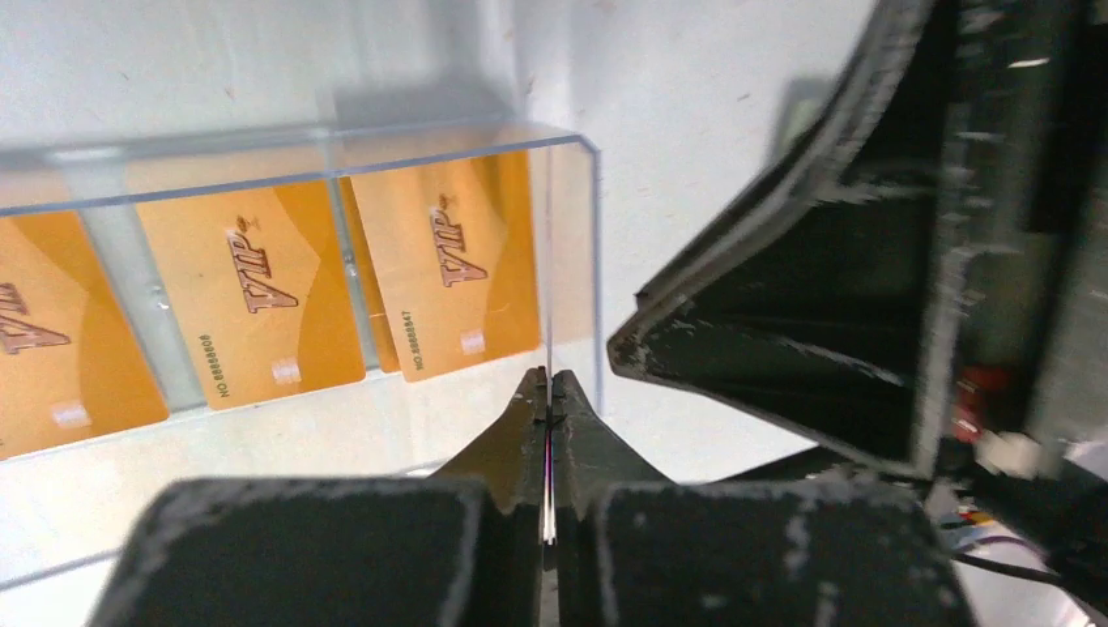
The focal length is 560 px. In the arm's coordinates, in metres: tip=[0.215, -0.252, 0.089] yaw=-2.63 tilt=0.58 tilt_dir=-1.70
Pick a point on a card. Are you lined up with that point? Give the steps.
Card: at (79, 385)
Going straight down, the gripper lands at: (494, 307)
Error right in the image ≈ -0.130 m
Error up in the image ≈ -0.011 m
Image right, in the arm's axes = (cos(yaw), sin(yaw)) = (cos(-2.63), sin(-2.63)) = (-0.872, -0.490)
Image up, in the arm's axes = (-sin(yaw), cos(yaw)) = (0.490, -0.872)
Move = error right · image right + error up · image up = -0.130 · (-0.872, -0.490) + (-0.011) · (0.490, -0.872) = (0.108, 0.073) m
Goal = tip + move = (0.215, -0.252) + (0.108, 0.073) = (0.323, -0.179) m
Distance to move = √(0.108² + 0.073²) = 0.130 m
Lined up (within 0.02 m)? 0.130 ≥ 0.02, so no
